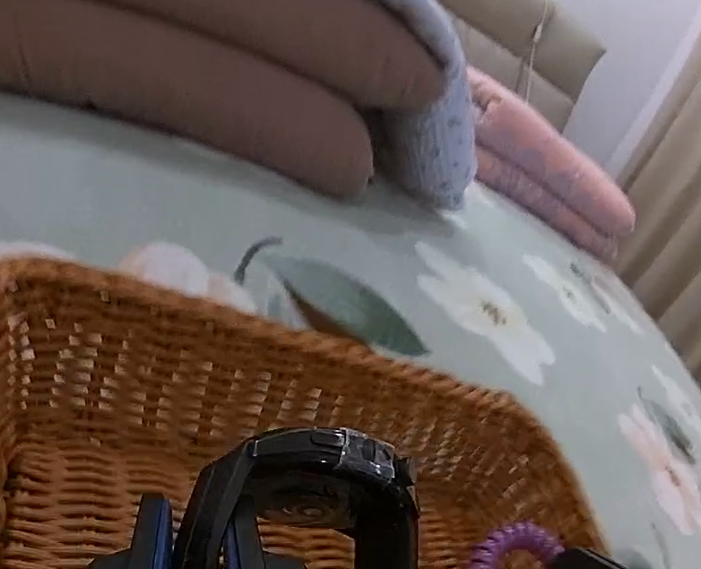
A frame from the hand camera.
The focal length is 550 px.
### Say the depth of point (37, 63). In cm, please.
40.1 cm.

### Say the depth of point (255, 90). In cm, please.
50.5 cm.

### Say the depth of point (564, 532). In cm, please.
24.4 cm.

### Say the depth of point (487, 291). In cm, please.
63.0 cm.

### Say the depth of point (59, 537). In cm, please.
15.1 cm.

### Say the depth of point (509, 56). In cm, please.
171.8 cm.

